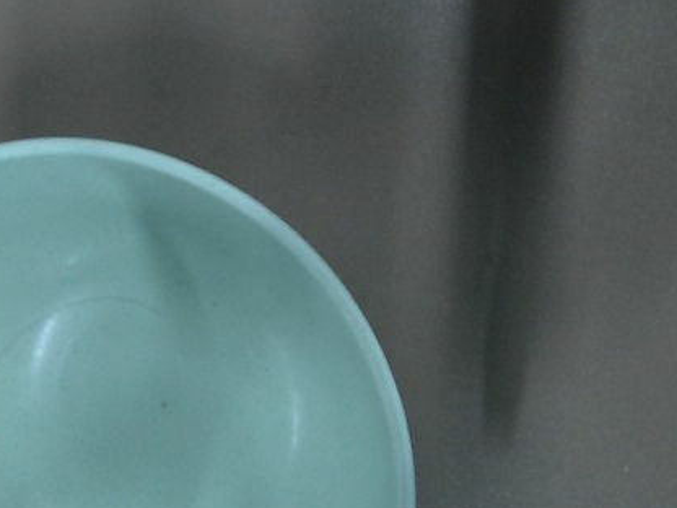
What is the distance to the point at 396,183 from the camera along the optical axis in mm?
192

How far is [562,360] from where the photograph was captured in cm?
19.2

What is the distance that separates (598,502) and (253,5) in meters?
0.154

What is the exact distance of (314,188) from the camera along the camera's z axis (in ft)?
0.636

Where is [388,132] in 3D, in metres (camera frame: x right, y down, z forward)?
(0.013, -0.031, 0.191)

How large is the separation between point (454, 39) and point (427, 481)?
0.113 meters

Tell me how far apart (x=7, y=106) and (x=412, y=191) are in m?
0.112

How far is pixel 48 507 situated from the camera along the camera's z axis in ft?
0.652

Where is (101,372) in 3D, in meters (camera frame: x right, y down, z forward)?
(-0.063, 0.031, 0.198)

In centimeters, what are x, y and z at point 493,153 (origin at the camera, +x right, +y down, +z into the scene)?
(3.9, -2.5, 18.9)

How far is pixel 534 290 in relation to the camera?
0.191 meters

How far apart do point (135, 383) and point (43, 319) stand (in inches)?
1.15

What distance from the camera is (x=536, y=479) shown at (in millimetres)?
195

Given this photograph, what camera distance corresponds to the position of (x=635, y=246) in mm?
187

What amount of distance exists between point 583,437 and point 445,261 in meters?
0.056

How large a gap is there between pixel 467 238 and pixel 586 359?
0.138 feet

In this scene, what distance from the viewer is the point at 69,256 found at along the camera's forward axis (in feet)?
0.613

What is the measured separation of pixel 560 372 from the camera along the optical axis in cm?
19.2
